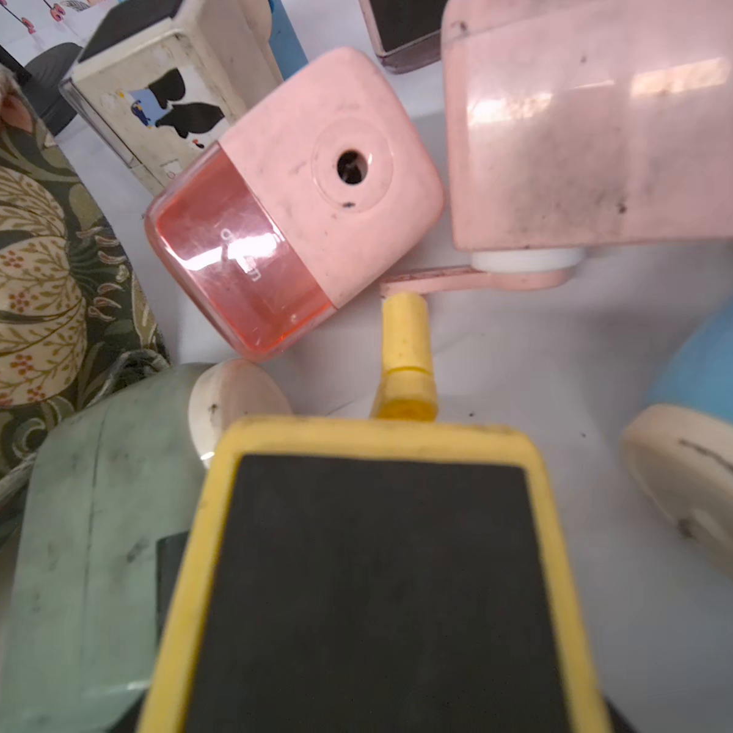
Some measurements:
Question: How long would the pink sharpener at (302, 204) be if I held it up to a ruler? Reply in plain English.
Answer: The physical length of the pink sharpener at (302, 204) comes to roughly 75 mm.

